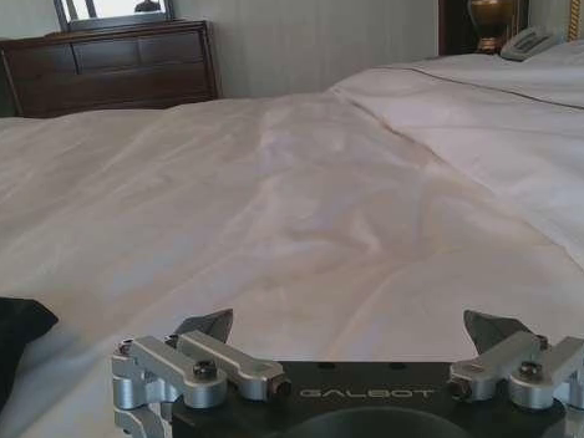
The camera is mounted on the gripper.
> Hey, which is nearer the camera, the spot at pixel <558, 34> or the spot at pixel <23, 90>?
The spot at pixel <558, 34>.
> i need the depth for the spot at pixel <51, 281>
0.47 metres.
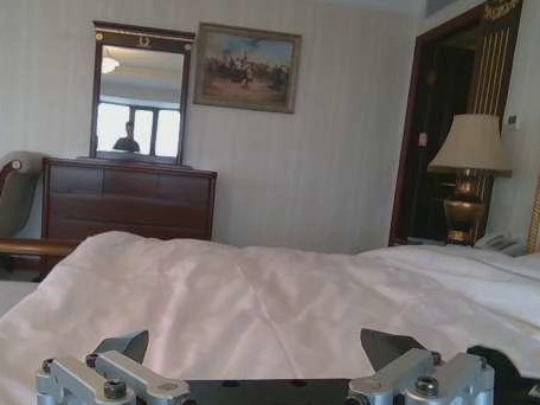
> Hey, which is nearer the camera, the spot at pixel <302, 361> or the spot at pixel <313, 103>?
The spot at pixel <302, 361>.
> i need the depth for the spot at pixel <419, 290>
1.23 metres.
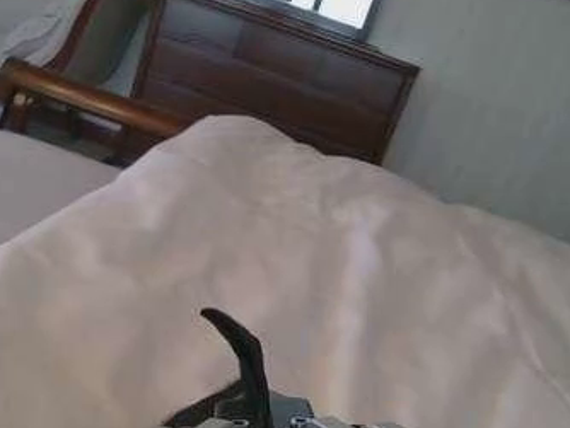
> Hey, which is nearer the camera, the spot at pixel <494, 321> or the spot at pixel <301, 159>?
The spot at pixel <494, 321>.
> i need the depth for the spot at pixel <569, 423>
0.54 metres.
